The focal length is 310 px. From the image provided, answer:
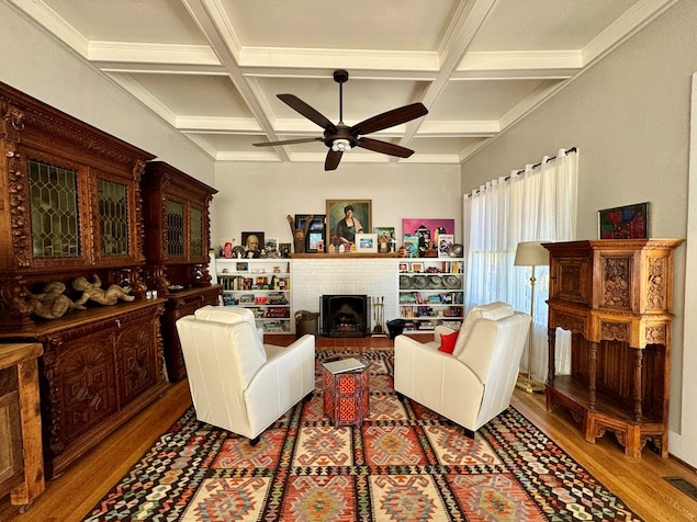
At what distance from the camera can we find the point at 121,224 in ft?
9.30

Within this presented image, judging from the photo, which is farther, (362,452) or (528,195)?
(528,195)

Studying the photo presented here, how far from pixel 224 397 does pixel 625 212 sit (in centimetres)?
336

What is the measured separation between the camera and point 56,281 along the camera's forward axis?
8.02ft

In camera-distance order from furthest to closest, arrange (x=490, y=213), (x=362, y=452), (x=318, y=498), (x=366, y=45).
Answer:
(x=490, y=213) → (x=366, y=45) → (x=362, y=452) → (x=318, y=498)

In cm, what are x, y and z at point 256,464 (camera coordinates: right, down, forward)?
(-63, 139, 211)

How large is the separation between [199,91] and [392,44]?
2.14 metres

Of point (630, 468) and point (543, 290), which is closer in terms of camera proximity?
point (630, 468)

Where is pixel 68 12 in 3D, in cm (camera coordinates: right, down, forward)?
(-208, -184, 228)

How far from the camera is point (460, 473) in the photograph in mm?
2017

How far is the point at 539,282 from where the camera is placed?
3.35 m

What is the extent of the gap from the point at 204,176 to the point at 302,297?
2569 millimetres

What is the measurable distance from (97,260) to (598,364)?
14.1 feet

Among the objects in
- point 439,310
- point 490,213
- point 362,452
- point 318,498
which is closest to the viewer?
point 318,498

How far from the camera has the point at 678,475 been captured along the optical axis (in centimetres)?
196

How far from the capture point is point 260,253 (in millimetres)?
5400

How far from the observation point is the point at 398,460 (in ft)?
7.02

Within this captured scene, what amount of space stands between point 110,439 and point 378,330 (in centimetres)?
376

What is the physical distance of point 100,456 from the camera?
7.27 ft

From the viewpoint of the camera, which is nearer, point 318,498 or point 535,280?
point 318,498

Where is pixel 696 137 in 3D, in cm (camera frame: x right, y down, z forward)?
(217, -77, 193)

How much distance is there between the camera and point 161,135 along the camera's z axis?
3867mm

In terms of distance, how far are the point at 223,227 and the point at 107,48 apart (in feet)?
10.3
